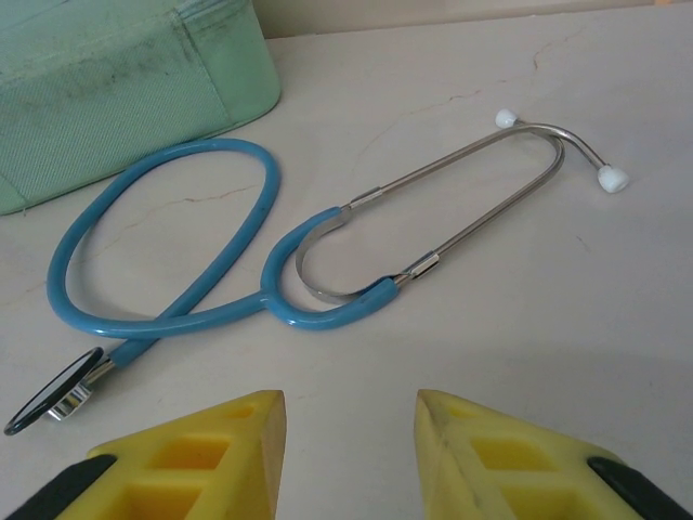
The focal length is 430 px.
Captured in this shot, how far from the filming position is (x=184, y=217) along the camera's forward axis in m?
0.266

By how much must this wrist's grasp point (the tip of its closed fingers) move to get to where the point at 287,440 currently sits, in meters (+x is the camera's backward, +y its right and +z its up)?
(-0.070, -0.023, -0.036)

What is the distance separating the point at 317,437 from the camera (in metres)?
0.162

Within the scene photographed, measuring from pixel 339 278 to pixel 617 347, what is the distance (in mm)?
119

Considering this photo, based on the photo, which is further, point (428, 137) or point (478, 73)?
point (478, 73)

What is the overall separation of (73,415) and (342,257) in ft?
0.471

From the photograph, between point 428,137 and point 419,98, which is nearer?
point 428,137

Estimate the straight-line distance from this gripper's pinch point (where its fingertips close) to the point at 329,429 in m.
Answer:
0.076

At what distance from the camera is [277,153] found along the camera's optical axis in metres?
0.289

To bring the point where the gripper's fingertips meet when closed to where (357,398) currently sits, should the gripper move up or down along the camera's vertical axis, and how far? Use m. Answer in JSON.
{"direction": "down", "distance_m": 0.021}

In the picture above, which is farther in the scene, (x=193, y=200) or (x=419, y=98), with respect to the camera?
(x=419, y=98)

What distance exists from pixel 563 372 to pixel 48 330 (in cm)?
25.2

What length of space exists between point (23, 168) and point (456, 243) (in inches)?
11.36

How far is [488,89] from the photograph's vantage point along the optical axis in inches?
11.28

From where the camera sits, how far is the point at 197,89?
0.956 feet

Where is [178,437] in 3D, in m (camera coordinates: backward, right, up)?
(-0.071, -0.028, -0.030)

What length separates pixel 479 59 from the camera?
31.5 centimetres

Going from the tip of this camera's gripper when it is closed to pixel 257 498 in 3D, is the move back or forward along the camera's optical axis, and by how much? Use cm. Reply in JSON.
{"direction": "back", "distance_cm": 2.4}

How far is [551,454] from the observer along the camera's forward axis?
0.211 feet

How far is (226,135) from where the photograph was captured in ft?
1.039

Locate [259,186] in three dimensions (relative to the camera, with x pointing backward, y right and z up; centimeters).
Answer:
(-27.0, -5.4, 4.6)

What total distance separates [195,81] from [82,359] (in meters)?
0.192

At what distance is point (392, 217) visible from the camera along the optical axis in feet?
0.744

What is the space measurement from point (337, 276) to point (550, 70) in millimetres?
212

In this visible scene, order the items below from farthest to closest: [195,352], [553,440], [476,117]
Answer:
[476,117] > [195,352] > [553,440]

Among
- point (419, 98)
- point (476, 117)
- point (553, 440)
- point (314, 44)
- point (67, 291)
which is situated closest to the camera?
point (553, 440)

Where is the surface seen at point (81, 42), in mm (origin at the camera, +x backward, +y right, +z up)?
(-257, -161, 133)
